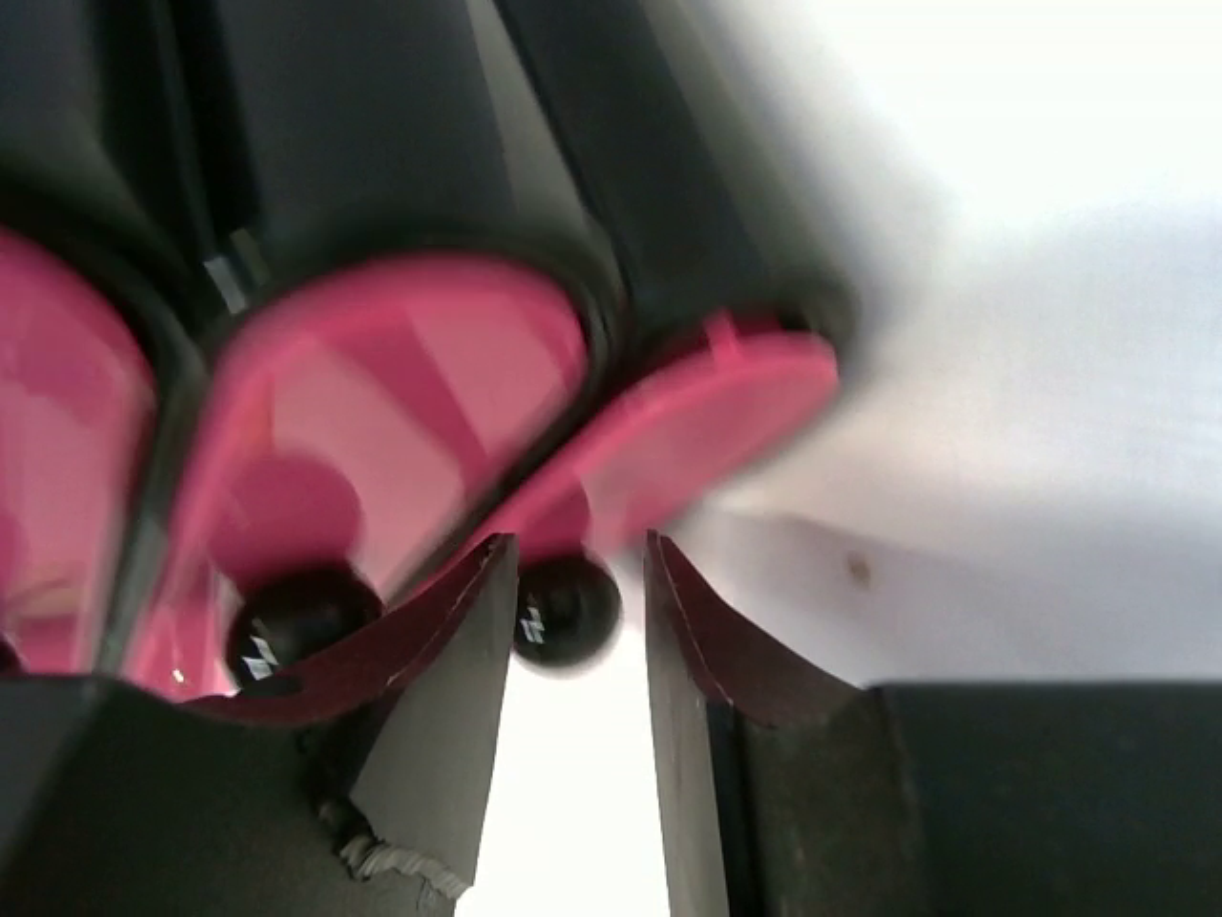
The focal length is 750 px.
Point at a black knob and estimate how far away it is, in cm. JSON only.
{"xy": [294, 616], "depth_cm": 12.5}
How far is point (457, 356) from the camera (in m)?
0.091
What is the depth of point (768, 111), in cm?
16.5
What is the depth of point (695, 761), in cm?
7.5
